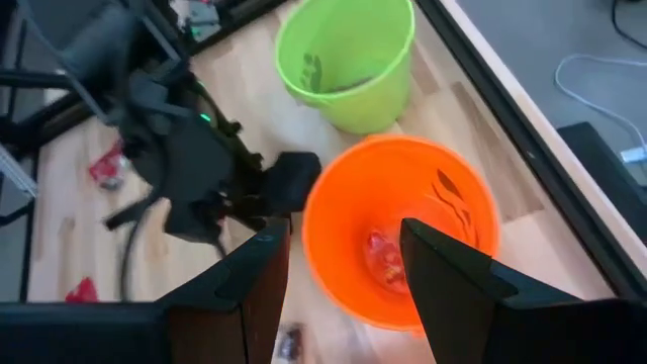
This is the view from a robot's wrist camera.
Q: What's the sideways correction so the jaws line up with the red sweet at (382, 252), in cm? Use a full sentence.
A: Seen from the wrist camera, the red sweet at (382, 252) is offset from the fingertips by 5.4 centimetres right.
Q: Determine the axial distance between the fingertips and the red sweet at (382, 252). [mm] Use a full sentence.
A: Moving straight along its axis, the tool tip reaches the level of the red sweet at (382, 252) after 202 millimetres.
